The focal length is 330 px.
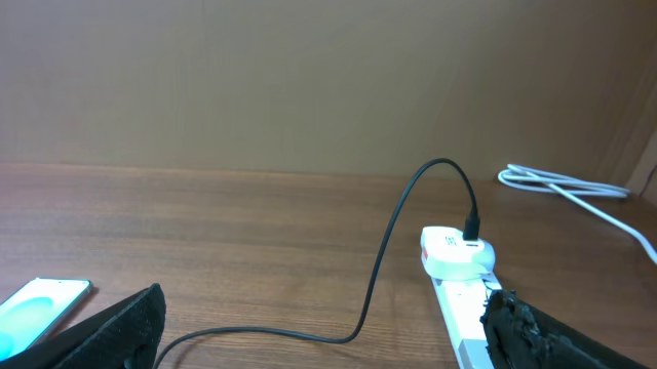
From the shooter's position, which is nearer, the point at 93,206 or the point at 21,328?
the point at 21,328

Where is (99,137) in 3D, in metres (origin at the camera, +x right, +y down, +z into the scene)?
(-0.434, -0.088, 0.634)

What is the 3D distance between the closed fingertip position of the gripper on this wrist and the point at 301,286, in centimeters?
28.3

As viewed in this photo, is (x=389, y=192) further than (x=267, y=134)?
No

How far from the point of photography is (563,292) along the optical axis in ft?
1.207

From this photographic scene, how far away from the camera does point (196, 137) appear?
24.74 inches

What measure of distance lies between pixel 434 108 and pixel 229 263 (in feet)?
1.419

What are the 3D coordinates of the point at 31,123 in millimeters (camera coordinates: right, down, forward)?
(-558, -114, 626)

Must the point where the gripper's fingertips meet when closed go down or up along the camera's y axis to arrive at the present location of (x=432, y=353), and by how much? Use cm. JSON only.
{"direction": "down", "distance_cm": 11.6}

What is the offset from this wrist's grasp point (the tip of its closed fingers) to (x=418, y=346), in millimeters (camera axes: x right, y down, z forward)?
(84, 113, 204)

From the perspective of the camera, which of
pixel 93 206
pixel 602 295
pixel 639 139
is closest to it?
pixel 602 295

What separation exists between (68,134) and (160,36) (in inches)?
10.97

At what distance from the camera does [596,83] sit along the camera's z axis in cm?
56.5

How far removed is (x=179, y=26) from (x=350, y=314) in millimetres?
517

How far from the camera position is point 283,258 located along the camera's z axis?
0.408 metres

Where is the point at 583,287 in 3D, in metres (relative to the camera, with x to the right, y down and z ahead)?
(0.295, 0.119, 0.377)

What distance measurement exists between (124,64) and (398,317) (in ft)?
1.948

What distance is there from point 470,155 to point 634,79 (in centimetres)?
28.7

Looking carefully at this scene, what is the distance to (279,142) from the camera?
0.629 metres

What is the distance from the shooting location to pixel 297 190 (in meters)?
0.580

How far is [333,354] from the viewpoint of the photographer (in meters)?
0.290

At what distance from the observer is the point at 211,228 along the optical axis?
1.530 feet

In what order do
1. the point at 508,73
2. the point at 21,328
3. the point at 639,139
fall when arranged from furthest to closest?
the point at 639,139 → the point at 508,73 → the point at 21,328

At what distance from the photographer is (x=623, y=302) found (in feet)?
1.169

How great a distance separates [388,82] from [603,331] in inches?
17.28

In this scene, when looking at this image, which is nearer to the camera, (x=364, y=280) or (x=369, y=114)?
(x=364, y=280)

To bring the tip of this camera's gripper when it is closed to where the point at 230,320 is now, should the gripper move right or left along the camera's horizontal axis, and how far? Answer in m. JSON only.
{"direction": "left", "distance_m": 0.091}
